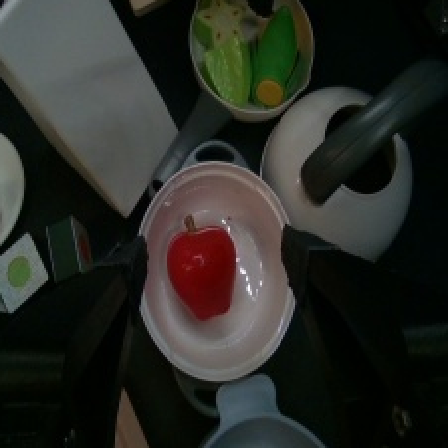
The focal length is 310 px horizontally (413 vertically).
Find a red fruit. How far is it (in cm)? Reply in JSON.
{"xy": [201, 264], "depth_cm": 22.3}
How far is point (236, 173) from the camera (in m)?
0.240
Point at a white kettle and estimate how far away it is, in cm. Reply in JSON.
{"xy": [337, 161], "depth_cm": 18.8}
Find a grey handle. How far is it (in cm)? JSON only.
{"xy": [397, 108], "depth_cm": 18.0}
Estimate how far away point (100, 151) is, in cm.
22.9
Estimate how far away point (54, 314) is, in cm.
8.4
